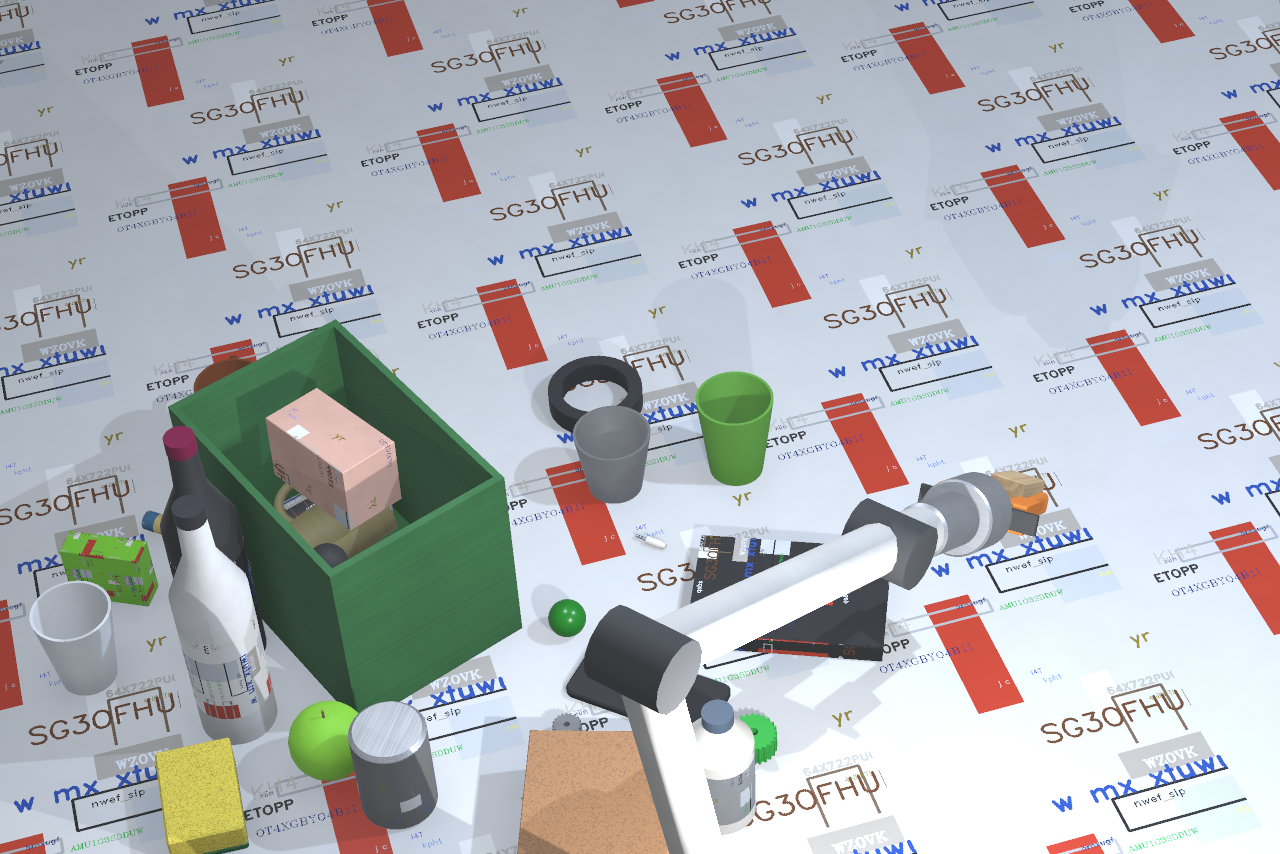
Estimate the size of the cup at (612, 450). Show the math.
Physical size ≈ 10.4 cm
Endpoints: (612, 406), (612, 503)
Apparent size = 503 - 406 = 97 px
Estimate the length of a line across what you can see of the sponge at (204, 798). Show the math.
Physical size ≈ 7.4 cm
Endpoints: (162, 805), (240, 793)
Apparent size = sqrt((240 - 162)^2 + (805 - 793)^2) = 79 px
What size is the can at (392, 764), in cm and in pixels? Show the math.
Physical size ≈ 12.6 cm
Endpoints: (382, 702), (403, 828)
Apparent size = sqrt((403 - 382)^2 + (828 - 702)^2) = 128 px
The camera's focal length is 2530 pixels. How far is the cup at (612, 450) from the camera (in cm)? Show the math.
Distance = focal length * physical size / apparent size = 2530 * 10.4 / 97 = 271.3 cm
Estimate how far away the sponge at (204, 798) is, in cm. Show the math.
Distance = focal length * physical size / apparent size = 2530 * 7.4 / 79 = 237.0 cm
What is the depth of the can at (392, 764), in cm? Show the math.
Distance = focal length * physical size / apparent size = 2530 * 12.6 / 128 = 249.0 cm
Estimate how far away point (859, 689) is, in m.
2.507
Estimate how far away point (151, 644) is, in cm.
259.2
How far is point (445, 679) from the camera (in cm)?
254.1
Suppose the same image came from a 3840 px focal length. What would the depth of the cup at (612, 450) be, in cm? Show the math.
Distance = focal length * physical size / apparent size = 3840 * 10.4 / 97 = 411.7 cm
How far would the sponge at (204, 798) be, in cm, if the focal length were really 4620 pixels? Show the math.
Distance = focal length * physical size / apparent size = 4620 * 7.4 / 79 = 432.8 cm
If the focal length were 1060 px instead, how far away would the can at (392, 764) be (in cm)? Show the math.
Distance = focal length * physical size / apparent size = 1060 * 12.6 / 128 = 104.3 cm
